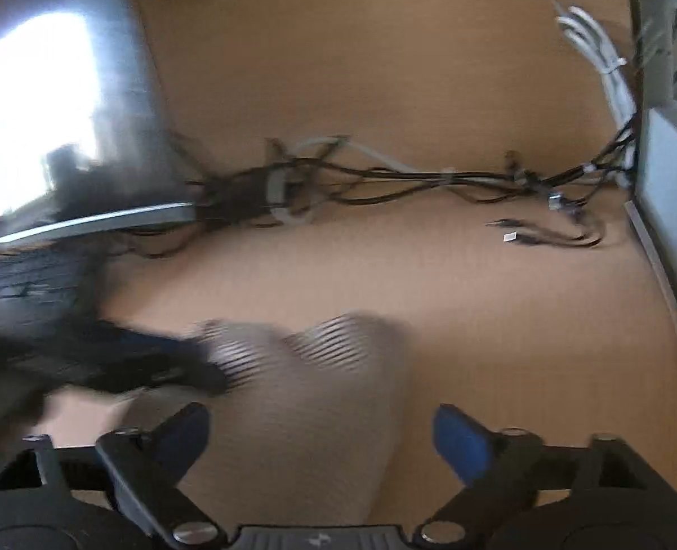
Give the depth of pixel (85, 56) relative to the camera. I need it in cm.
about 27 cm

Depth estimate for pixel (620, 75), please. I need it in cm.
about 29 cm

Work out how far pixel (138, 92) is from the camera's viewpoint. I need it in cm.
about 28 cm

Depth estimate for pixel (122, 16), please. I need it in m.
about 0.24 m

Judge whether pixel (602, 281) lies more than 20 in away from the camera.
no

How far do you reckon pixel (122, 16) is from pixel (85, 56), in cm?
about 5 cm

